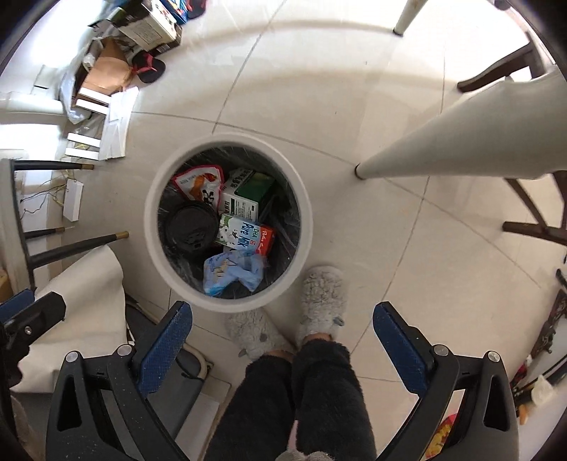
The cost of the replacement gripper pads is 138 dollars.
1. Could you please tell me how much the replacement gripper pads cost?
138 dollars
2. If I'm looking through this camera, how far away is the round white plastic bin @ (x=301, y=199), in m? Answer in JSON.
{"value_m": 0.263}
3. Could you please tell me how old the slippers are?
Sorry, I can't tell their age from the photo.
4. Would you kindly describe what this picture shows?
A view looking down at a tiled floor shows a person in fuzzy slippers standing by a round white bin with a dark liner and several small packages inside, with blue and black gripper parts at the edges.
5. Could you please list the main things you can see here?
Round bin, small packages, fuzzy slippers, tiled floor, furniture legs
6. How far back from the lens is point (x=312, y=112), in m? Answer in JSON.
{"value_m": 0.484}
